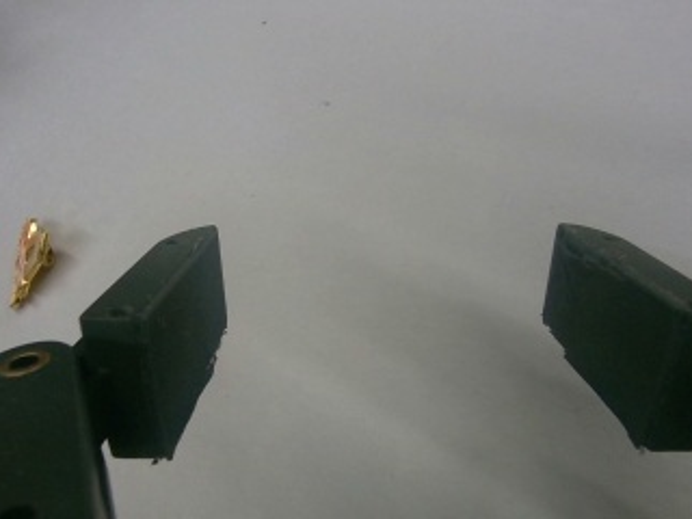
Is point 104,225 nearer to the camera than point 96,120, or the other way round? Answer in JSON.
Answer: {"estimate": "point 104,225"}
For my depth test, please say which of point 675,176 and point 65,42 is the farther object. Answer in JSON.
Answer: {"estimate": "point 65,42"}
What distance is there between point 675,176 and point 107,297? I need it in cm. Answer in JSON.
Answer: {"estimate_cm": 14.6}
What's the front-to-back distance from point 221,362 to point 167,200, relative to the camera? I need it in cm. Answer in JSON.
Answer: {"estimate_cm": 3.8}
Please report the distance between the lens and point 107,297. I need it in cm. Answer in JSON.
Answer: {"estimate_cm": 7.3}
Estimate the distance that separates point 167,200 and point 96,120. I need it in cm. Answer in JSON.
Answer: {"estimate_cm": 7.6}
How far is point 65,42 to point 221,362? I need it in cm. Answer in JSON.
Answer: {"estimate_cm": 22.9}
